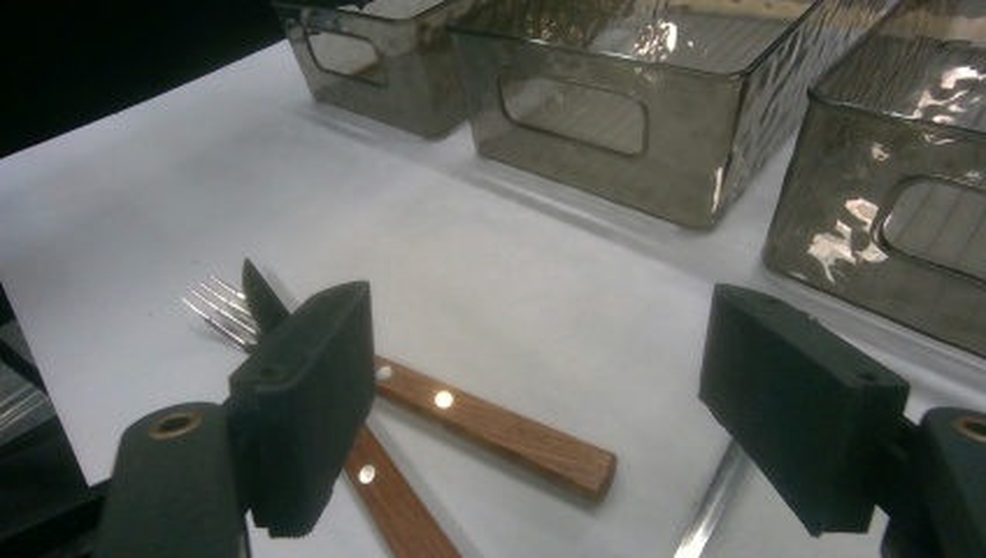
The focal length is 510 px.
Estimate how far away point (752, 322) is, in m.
0.085
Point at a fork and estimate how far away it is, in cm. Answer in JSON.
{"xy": [408, 519], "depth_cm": 15.3}
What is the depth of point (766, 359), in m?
0.082
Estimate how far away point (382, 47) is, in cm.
30.2
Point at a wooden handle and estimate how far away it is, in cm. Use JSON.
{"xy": [563, 459], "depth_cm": 16.0}
